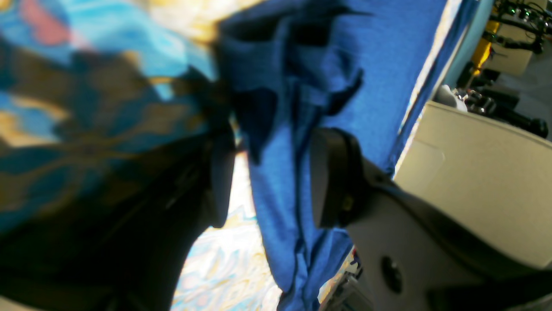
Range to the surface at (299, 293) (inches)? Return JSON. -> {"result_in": 13.4}
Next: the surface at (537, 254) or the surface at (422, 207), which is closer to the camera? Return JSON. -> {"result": "surface at (422, 207)"}
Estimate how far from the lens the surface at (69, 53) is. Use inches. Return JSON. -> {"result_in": 2.4}
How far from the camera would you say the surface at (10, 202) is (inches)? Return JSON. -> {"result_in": 2.5}
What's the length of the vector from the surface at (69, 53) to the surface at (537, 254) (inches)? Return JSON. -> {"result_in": 38.4}
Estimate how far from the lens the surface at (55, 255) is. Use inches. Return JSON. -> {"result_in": 2.9}
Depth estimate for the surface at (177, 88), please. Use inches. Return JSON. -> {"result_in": 3.4}
